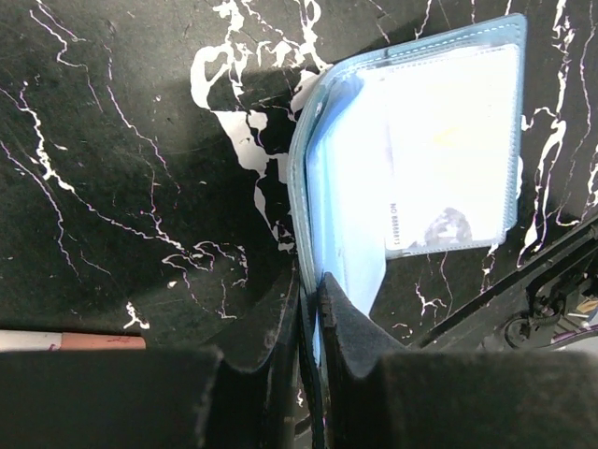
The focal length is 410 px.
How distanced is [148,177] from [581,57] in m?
0.248

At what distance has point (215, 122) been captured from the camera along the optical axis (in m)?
0.146

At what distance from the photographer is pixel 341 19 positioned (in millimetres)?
151

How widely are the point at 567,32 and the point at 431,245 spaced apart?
138 mm

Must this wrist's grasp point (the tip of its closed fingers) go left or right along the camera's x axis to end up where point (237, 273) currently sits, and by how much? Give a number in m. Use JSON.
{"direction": "left", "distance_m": 0.030}

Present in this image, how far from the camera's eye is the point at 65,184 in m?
0.132

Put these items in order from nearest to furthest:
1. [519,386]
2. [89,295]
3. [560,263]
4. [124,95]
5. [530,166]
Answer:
[519,386] → [124,95] → [89,295] → [530,166] → [560,263]

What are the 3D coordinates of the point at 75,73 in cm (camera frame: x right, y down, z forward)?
(-6.6, -4.4, 12.0)

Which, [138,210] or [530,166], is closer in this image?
[138,210]

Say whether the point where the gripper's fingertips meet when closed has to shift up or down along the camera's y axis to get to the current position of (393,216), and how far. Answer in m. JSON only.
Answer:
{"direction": "up", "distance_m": 0.023}

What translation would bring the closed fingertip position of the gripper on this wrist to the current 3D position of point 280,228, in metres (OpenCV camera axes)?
(-0.011, -0.017, 0.030)

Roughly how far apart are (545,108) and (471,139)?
8.7 cm

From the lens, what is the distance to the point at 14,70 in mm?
114

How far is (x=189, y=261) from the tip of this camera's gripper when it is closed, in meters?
0.050

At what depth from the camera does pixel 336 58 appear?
0.515 ft

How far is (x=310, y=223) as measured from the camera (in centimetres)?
12.6

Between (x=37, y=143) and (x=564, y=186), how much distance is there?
0.314 metres

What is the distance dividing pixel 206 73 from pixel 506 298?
28.7 cm

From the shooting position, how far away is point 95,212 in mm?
140

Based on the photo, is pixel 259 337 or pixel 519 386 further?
pixel 259 337

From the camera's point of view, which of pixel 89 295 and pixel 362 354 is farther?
pixel 89 295

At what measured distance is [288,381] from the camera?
0.086m

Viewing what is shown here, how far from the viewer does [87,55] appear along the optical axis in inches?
4.72

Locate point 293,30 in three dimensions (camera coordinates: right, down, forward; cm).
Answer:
(-0.2, -6.9, 14.5)

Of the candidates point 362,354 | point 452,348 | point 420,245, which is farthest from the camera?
point 452,348

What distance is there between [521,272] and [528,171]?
9.5 cm

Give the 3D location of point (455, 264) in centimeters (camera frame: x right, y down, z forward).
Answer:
(10.2, 2.6, 25.7)
